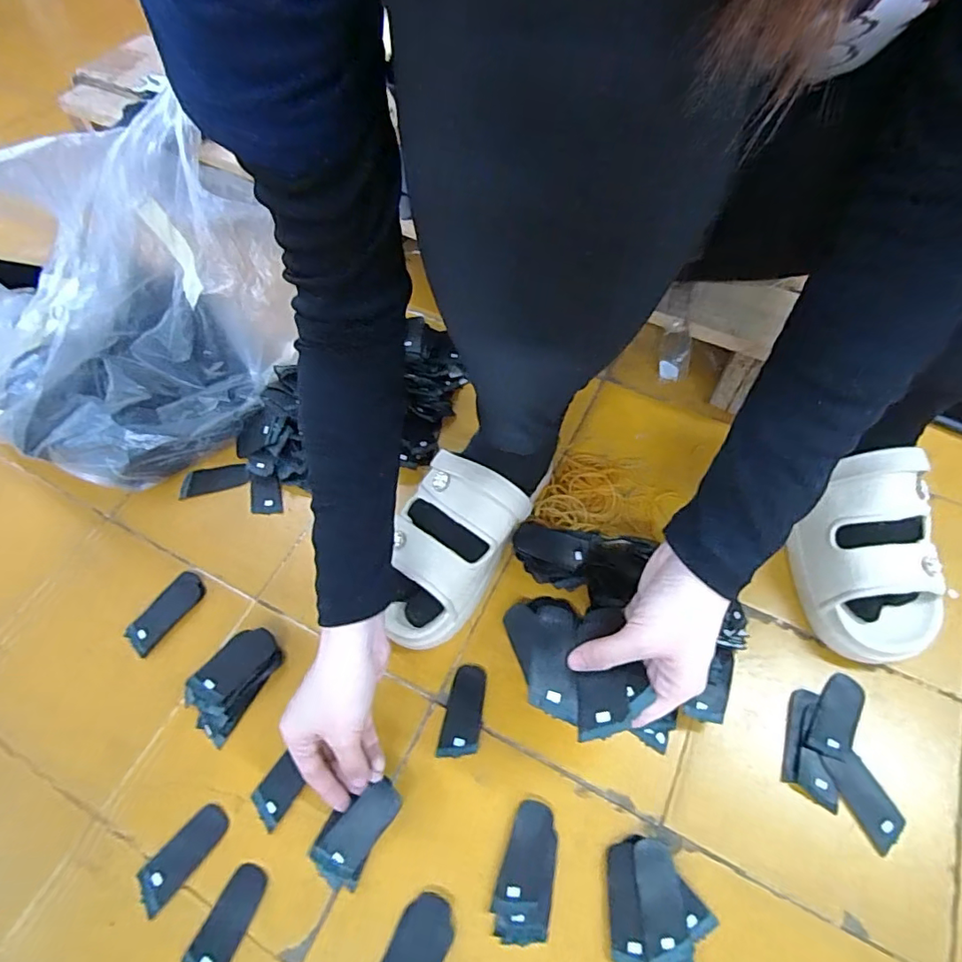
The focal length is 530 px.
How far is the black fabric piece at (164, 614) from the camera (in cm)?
51.2
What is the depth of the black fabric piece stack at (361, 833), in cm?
40.7
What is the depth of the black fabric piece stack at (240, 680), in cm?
47.3
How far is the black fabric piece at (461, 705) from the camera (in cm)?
45.9
